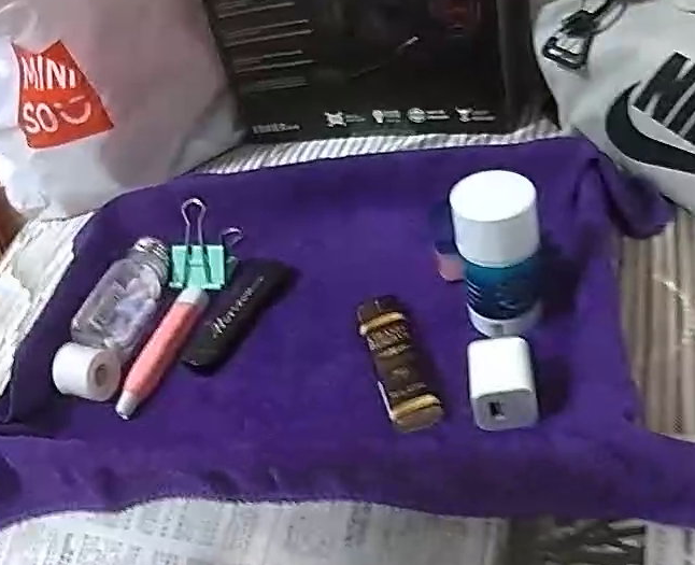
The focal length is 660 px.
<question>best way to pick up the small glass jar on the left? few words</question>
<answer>Grip gently around the body, it's glass</answer>
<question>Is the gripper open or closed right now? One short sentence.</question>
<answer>I can't tell, because no part of the gripper is visible in this photo.</answer>
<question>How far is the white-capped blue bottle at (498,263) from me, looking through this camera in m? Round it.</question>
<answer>0.28</answer>
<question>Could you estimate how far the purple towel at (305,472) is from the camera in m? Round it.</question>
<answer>0.26</answer>
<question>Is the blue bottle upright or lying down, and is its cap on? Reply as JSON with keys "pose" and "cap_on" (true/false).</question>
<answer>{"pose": "upright", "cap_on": true}</answer>
